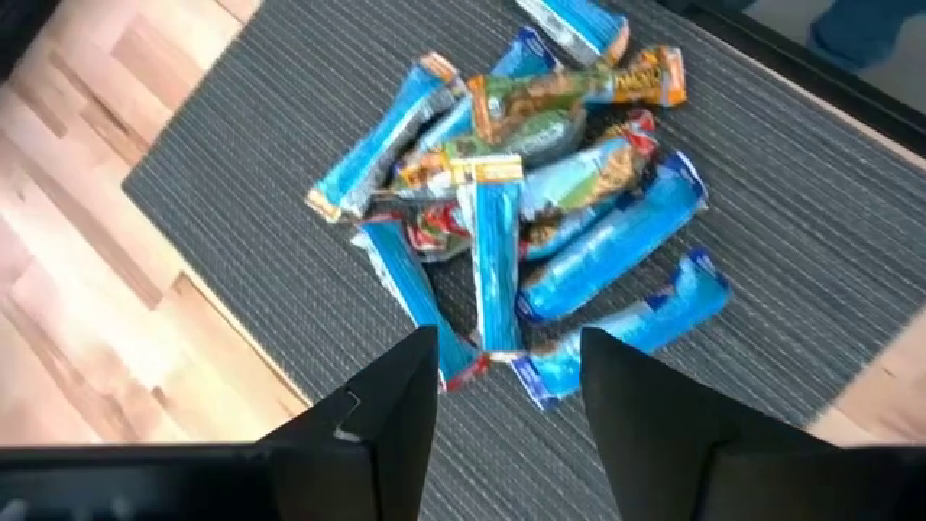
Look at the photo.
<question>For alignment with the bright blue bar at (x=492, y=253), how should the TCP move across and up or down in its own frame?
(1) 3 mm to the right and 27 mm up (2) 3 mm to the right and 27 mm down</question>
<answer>(2)</answer>
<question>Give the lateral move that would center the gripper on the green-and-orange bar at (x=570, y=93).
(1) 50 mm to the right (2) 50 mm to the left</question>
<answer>(1)</answer>
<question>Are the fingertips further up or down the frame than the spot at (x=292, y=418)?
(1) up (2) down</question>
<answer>(1)</answer>
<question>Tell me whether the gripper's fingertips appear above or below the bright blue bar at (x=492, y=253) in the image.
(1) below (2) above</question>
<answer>(1)</answer>
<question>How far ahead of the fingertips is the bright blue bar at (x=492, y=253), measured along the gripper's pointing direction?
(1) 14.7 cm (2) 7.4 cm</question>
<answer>(1)</answer>
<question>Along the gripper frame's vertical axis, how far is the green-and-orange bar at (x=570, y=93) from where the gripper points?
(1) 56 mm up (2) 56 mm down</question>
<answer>(1)</answer>
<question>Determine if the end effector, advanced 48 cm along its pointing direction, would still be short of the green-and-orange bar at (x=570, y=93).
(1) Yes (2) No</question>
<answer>(2)</answer>
